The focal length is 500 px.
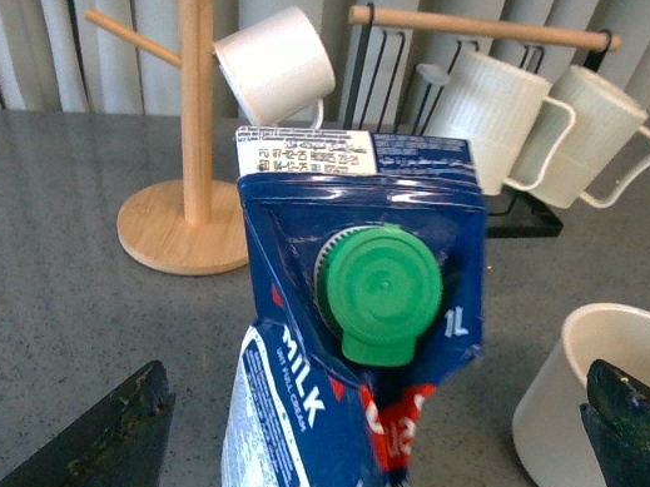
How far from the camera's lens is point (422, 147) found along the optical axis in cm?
14.5

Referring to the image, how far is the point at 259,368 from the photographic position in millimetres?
188

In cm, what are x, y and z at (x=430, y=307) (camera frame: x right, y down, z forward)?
(2.6, 1.6, 12.1)

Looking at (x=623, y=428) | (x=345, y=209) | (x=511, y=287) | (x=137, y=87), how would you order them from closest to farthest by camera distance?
1. (x=623, y=428)
2. (x=345, y=209)
3. (x=511, y=287)
4. (x=137, y=87)

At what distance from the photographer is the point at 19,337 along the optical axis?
308 mm

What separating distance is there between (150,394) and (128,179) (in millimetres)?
428

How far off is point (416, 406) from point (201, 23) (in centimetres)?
28.6

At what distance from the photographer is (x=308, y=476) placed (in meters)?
0.151

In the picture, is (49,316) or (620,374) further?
(49,316)

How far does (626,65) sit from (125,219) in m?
0.664

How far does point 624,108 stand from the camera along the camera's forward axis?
0.385 metres

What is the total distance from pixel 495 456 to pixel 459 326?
215 mm

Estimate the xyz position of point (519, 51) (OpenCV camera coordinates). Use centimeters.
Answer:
(18.7, -18.4, 48.5)

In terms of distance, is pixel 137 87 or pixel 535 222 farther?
pixel 137 87

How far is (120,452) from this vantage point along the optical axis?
76 mm

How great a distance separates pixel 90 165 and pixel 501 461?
43.6 centimetres

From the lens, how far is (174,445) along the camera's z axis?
267 millimetres

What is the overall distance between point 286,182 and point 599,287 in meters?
0.421

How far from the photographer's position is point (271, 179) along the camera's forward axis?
0.125 meters

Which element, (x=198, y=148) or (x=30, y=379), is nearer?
(x=30, y=379)

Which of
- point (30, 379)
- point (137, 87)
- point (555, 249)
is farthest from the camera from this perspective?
point (137, 87)

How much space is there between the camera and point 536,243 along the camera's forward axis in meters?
0.500

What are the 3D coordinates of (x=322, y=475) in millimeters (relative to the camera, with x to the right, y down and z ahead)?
(-1, 68, 144)
